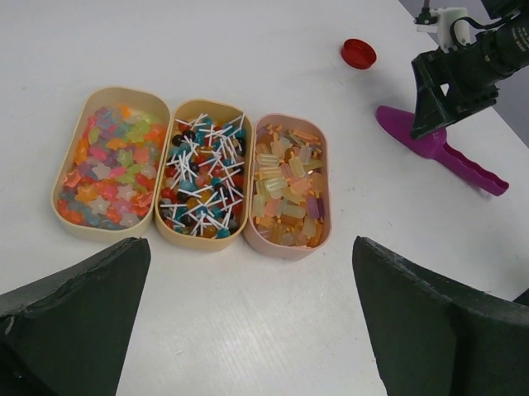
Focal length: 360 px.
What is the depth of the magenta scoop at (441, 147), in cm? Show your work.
True size ≈ 23.3 cm
Edge pixels: (376, 111), (508, 184)
Apparent size = √((508 - 376)² + (184 - 111)²) = 151 px
Distance from the camera = focal length · true size / apparent size = 360 · 23.3 / 151 = 55.5 cm
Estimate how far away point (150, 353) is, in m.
0.355
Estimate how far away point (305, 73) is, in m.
0.594
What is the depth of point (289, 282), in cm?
42.4
